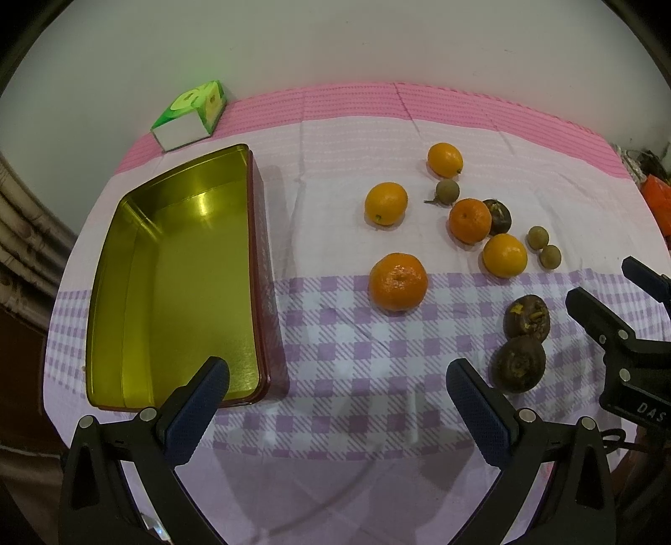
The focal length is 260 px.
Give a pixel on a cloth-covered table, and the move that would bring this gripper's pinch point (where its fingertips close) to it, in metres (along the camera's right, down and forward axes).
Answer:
(352, 126), offset (0.022, -0.243, 0.163)

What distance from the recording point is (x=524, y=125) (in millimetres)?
303

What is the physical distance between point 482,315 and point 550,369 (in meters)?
0.09

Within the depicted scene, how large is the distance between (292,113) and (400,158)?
194 mm

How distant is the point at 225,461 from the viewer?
146mm

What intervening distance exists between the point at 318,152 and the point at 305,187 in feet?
0.20

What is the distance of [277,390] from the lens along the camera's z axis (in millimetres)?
145

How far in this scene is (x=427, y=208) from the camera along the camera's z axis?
0.23 meters

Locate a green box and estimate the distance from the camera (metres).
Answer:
(191, 115), 0.280 metres

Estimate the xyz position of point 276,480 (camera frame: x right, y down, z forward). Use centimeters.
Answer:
(-4.2, 13.9, 14.0)

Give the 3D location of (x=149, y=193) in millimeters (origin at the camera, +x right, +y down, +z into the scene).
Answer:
(-217, -106, 227)

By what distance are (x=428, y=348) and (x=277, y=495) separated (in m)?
0.16

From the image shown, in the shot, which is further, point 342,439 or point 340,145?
point 340,145

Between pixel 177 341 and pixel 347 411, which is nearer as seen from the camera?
pixel 347 411

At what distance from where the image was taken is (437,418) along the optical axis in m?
0.15

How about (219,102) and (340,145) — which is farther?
(219,102)

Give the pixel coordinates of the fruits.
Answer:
(470, 220)

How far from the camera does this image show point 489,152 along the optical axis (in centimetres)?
26.4

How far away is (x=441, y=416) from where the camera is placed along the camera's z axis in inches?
6.00

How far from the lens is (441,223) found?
0.718ft

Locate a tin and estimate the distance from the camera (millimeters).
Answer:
(176, 285), 211 millimeters
